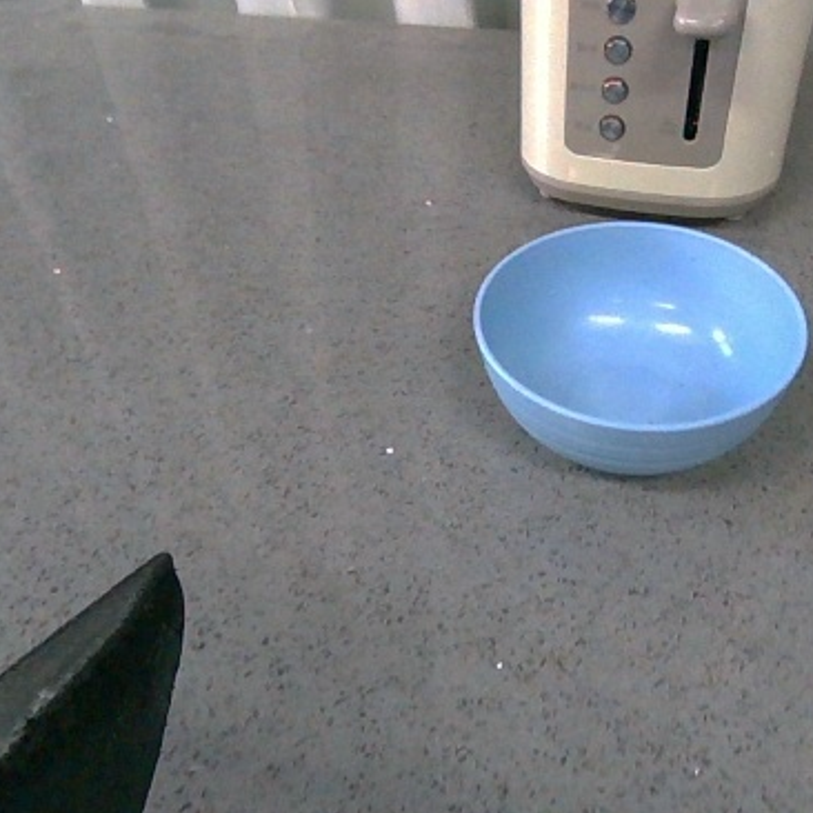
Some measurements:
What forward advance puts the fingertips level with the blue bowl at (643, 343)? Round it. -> 0.30 meters
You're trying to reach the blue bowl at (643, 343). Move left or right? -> right
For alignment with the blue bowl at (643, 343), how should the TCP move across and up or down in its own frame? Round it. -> 0.08 meters right, 0.12 meters down
